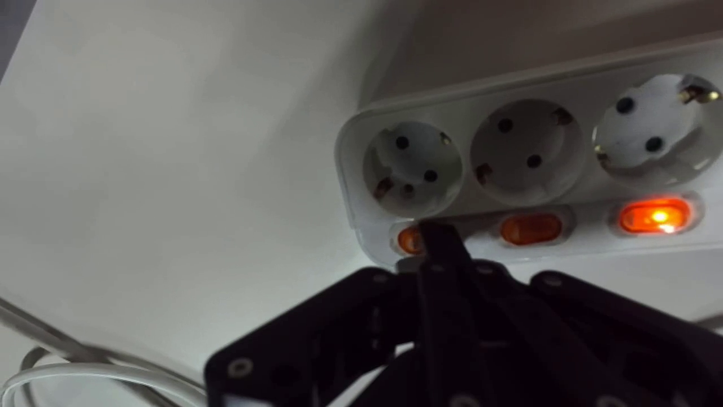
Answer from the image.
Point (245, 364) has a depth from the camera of 9 centimeters.
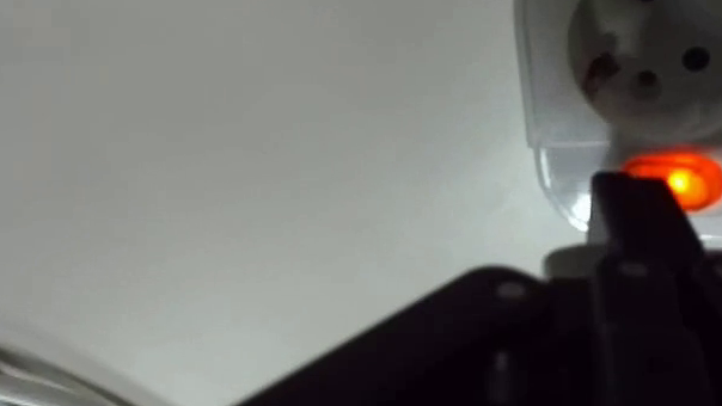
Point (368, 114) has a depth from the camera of 24 centimeters.
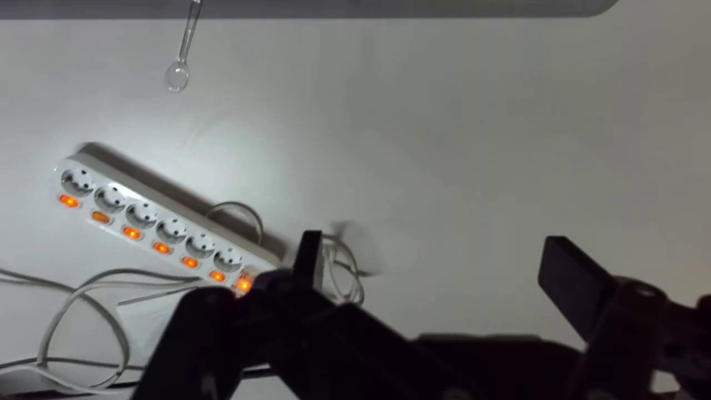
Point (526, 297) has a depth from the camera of 73 centimeters.
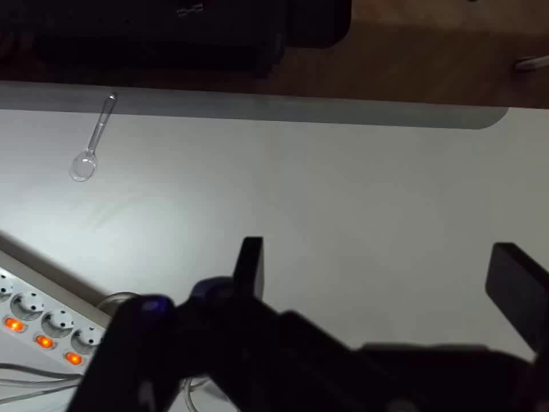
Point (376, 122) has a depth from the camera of 59 centimeters.
